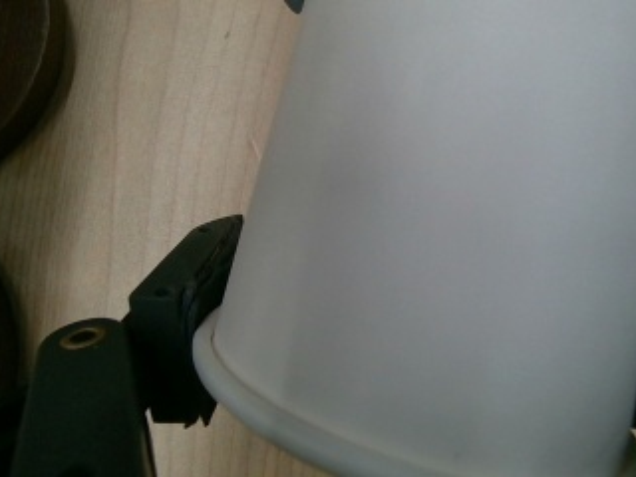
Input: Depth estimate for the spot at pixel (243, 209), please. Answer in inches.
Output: 5.7
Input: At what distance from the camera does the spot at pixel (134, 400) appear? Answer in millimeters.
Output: 50
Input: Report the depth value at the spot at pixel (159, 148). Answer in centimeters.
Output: 14.4
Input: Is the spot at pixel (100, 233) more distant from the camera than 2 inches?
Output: yes
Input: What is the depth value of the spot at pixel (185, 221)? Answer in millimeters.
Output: 142
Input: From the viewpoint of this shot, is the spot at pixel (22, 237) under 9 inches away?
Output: yes
